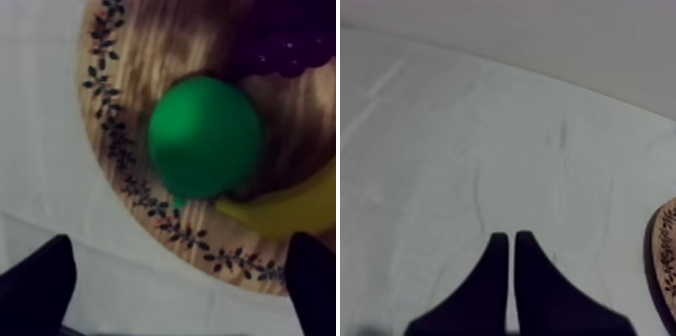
Of the two, the wooden board @ (152, 53) and the pear @ (206, 136), which one is farther back? the wooden board
Tell me how far into the scene pixel (85, 79) sits, measured from the camera. Give it in mm. No need to be exact. around 244 mm
How far is pixel (5, 244) to the wooden board @ (152, 53)? Give it in mm. No need to be exact. around 263 mm
I want to know how far pixel (236, 194) is from the camera. Give it in mm. No need to be exact. around 234 mm
Say the depth of pixel (242, 208). Give it in mm. No need to be exact. around 219 mm
